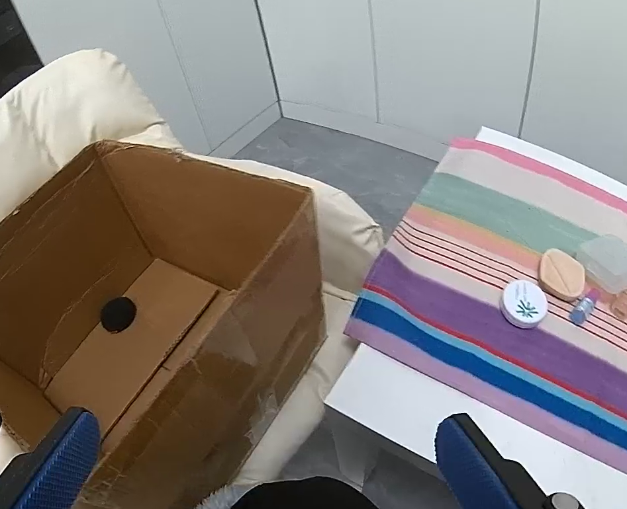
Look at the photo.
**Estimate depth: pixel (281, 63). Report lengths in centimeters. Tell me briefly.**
The camera is separated from pixel (281, 63) by 137.0cm.

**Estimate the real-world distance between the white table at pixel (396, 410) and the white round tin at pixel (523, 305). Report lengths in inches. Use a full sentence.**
From the white table at pixel (396, 410) to the white round tin at pixel (523, 305) it is 7.2in.

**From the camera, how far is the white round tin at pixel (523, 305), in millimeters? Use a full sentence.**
Looking through the camera, the white round tin at pixel (523, 305) is about 404mm away.

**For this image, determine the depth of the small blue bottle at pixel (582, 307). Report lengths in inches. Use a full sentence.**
Looking through the camera, the small blue bottle at pixel (582, 307) is about 15.4in away.

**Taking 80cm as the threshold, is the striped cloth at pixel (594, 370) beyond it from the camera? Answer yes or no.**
no

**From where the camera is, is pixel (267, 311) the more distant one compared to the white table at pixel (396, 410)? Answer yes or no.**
no

